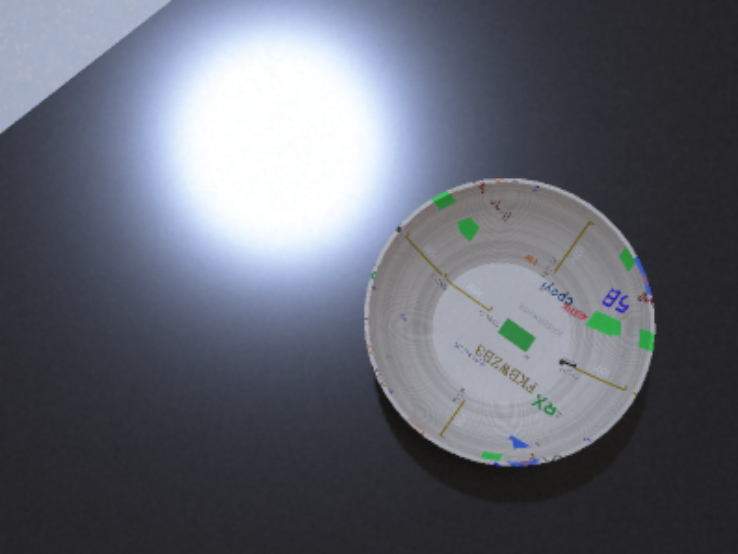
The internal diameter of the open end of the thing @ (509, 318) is 9.3cm.
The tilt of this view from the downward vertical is 11 degrees.
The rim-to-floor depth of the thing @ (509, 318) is 2.8cm.
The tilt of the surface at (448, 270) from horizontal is 45 degrees.
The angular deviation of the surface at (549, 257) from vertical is 43 degrees.
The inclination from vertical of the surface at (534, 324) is 90 degrees.
